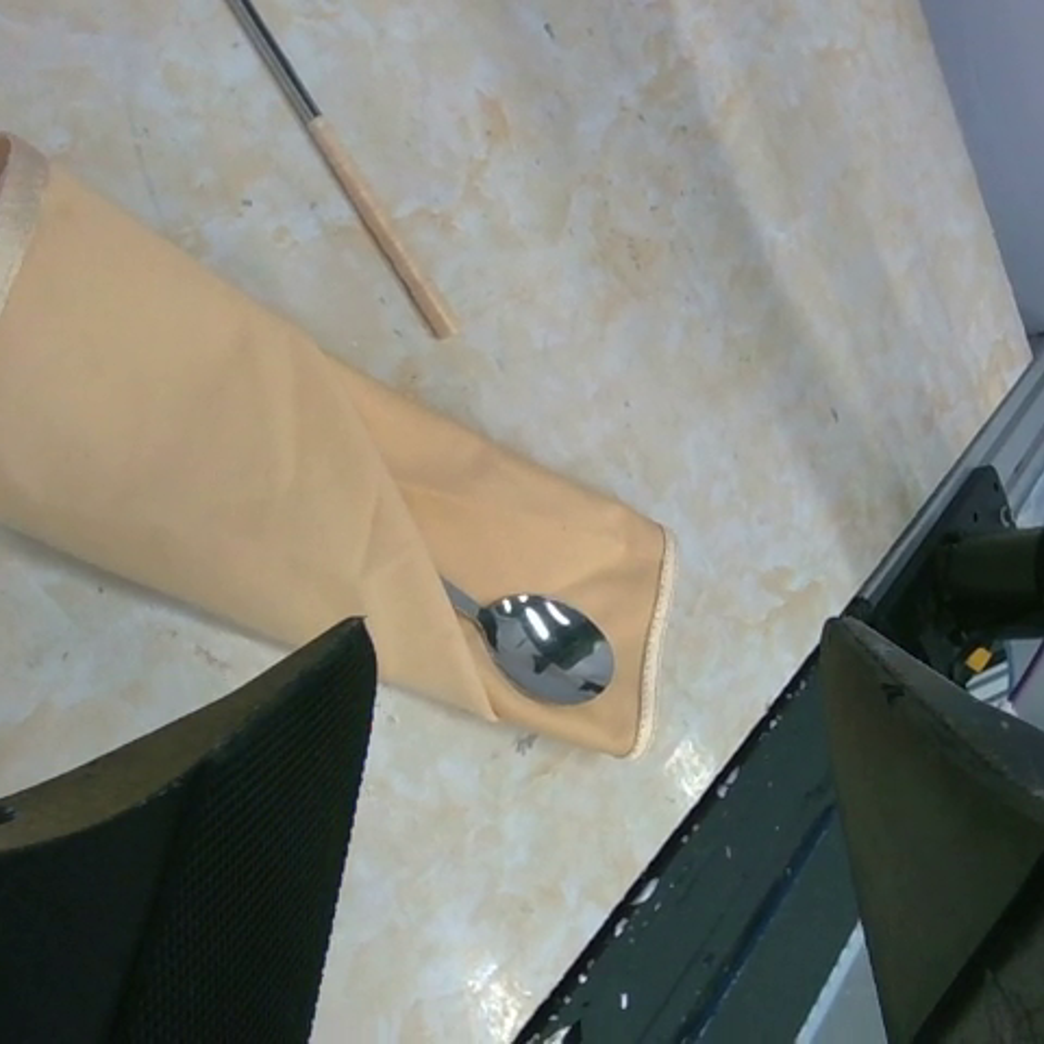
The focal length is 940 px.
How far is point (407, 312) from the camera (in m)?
0.32
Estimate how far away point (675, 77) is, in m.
0.43
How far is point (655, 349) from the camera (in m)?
0.40
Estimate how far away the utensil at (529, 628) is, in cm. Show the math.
True size ~ 3.0 cm
Edge pixels: (496, 662), (557, 601)
Size in the image = sqrt((557 - 496)**2 + (662 - 601)**2) = 86 px
Distance from the camera = focal length * true size / size in the image = 940 * 3.0 / 86 = 32.8 cm
